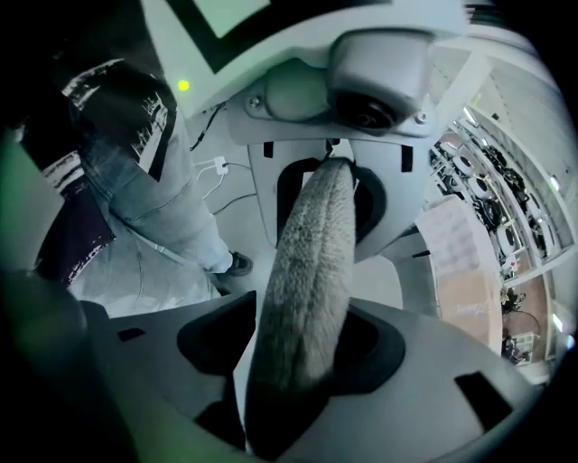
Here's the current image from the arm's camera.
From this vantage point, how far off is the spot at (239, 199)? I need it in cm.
106.3
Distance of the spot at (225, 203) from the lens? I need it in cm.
105.7
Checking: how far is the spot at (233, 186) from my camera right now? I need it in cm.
108.8
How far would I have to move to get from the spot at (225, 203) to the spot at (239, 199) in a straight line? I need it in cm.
12.7
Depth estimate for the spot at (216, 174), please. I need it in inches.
43.3
